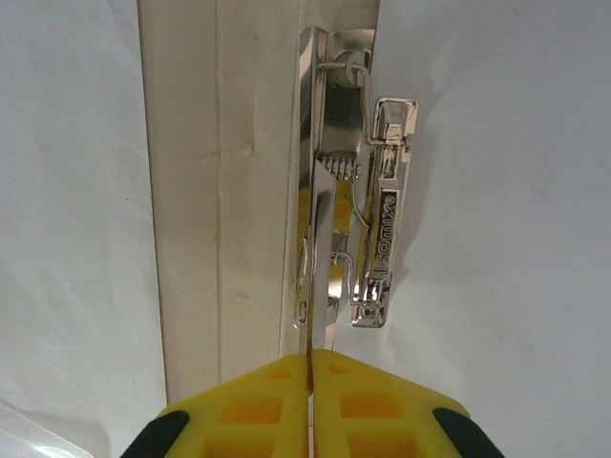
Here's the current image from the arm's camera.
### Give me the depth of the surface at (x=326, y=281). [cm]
10.2 centimetres.

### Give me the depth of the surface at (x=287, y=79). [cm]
9.3 centimetres.

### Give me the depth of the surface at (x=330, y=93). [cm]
9.0 centimetres.

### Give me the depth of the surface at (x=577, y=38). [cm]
9.2 centimetres.

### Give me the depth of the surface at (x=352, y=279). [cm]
10.9 centimetres.

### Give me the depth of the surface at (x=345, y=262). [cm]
10.6 centimetres.

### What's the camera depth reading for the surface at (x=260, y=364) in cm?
12.3 centimetres.

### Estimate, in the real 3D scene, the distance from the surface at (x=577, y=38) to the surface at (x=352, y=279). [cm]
8.4 centimetres.

